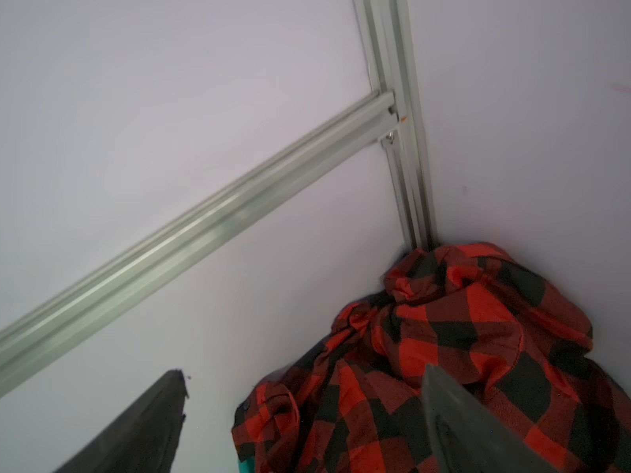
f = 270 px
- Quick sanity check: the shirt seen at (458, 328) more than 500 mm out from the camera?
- no
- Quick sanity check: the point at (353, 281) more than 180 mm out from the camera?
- yes
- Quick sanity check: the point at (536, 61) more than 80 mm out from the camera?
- yes
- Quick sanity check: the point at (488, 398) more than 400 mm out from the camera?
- no
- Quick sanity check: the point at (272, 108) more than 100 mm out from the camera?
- yes
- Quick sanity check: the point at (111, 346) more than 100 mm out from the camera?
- yes
